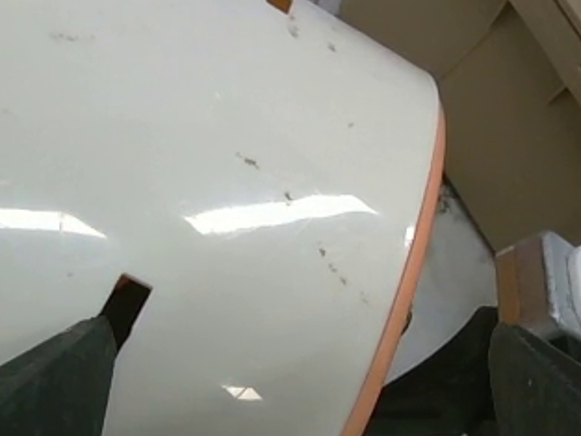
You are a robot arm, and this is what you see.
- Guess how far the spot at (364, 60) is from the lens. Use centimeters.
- I'd say 21 cm.
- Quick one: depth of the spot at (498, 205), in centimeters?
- Somewhere near 53 cm.
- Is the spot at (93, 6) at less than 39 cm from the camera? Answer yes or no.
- Yes
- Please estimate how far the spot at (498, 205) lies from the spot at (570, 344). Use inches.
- Around 12 in.
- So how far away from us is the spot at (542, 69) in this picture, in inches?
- Looks like 18 in.
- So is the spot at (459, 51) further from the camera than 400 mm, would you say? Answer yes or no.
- Yes
